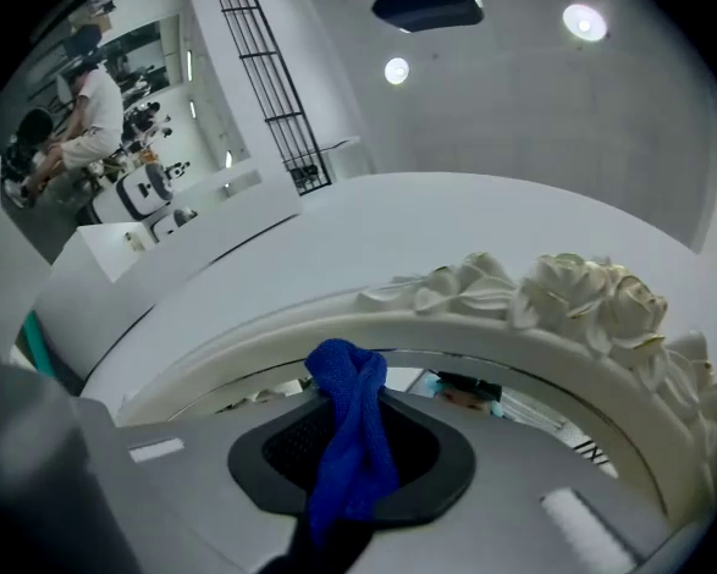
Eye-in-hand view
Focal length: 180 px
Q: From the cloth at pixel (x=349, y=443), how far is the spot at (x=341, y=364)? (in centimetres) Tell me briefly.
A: 4.2 cm or so.
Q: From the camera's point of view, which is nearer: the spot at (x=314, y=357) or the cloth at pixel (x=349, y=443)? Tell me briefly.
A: The cloth at pixel (x=349, y=443), I think.
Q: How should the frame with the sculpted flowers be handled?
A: It should be wiped gently, without pressing hard on the raised flowers.
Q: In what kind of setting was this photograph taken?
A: A bright indoor room with white walls
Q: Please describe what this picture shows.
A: A gripper holds a blue cloth in front of an ornate white mirror frame decorated with sculpted roses, while a person in light clothing sits in the background at the upper left.
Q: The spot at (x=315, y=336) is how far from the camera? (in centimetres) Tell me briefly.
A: 14.5 cm, roughly.
